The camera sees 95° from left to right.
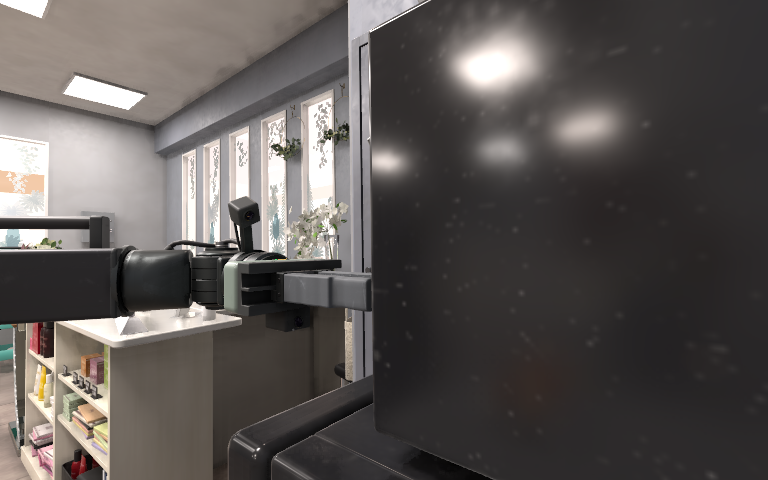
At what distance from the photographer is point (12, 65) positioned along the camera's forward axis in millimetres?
3185

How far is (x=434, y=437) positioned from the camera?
0.676 feet

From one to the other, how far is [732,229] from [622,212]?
0.112 feet

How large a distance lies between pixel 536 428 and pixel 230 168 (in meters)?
4.006

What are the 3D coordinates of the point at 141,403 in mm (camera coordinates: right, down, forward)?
(-786, 530, 1154)

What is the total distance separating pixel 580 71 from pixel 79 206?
536.6 centimetres

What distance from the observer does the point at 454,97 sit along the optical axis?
0.201 m

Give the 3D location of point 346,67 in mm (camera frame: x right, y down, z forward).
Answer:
(-273, -1255, 2590)

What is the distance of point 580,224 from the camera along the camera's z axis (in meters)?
0.160

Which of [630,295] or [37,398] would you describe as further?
[37,398]

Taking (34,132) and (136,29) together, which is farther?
(34,132)

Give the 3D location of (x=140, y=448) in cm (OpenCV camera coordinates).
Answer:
(-78.6, 67.3, 114.8)

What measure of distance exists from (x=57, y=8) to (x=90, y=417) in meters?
2.784

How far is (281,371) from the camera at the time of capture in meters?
2.053

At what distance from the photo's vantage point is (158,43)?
288.6 cm

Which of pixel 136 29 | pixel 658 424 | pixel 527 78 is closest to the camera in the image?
pixel 658 424

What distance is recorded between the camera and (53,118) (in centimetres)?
396.7

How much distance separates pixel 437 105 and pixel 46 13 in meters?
3.592

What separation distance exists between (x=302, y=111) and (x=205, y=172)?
5.951ft

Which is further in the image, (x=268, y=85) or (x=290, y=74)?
(x=268, y=85)

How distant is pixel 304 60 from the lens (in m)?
2.732

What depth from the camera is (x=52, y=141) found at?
12.975 ft

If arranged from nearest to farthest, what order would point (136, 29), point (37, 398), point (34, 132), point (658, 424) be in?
1. point (658, 424)
2. point (37, 398)
3. point (136, 29)
4. point (34, 132)
